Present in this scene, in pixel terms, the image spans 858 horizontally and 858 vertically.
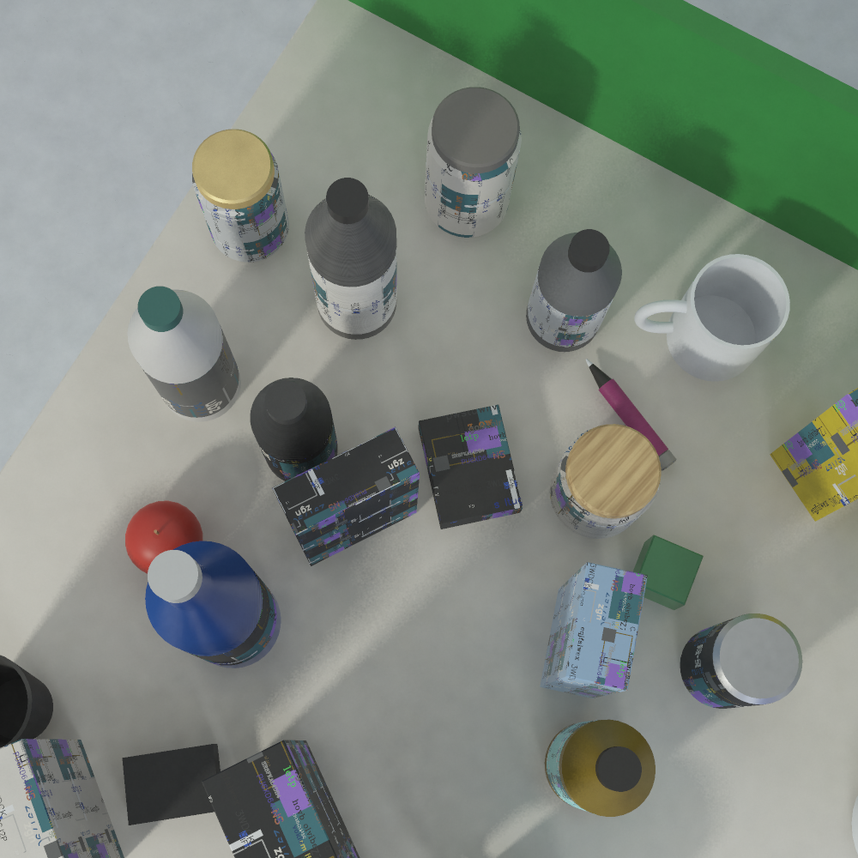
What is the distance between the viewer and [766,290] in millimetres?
1072

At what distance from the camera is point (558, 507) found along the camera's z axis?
1.061 m

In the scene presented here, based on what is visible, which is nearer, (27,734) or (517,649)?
(27,734)

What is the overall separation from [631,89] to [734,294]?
0.645 feet

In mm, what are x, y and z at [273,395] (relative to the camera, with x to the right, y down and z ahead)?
(-114, -24, 944)

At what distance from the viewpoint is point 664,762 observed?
3.423 ft

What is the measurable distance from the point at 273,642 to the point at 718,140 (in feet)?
1.816

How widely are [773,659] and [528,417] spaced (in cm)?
29.4

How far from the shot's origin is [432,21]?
1.152m

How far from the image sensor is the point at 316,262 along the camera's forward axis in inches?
38.35

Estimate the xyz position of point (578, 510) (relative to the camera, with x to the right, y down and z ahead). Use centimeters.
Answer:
(11.7, 6.3, 100.8)

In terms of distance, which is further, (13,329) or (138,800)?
(13,329)

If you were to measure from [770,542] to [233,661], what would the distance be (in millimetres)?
455

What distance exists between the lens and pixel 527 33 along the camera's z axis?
108.8 cm

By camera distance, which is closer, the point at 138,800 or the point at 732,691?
the point at 732,691

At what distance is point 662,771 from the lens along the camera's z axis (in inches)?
41.00

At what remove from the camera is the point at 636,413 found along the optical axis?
43.13 inches
